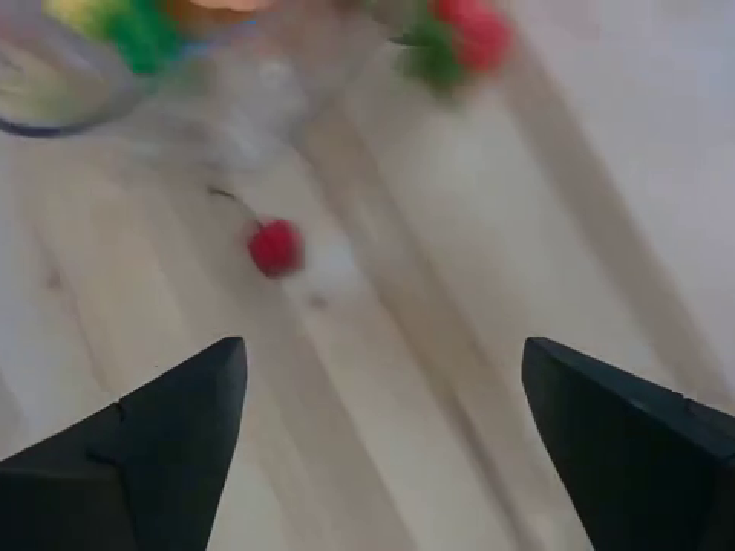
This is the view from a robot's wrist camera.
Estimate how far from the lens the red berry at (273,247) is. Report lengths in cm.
About 19.1 cm from the camera.
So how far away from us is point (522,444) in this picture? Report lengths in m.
Roughly 0.195 m from the viewpoint.
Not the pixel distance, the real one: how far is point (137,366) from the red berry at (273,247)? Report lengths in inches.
Approximately 3.3 in.
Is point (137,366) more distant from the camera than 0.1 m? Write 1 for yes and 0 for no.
1
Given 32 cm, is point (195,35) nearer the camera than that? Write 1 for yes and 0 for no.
1
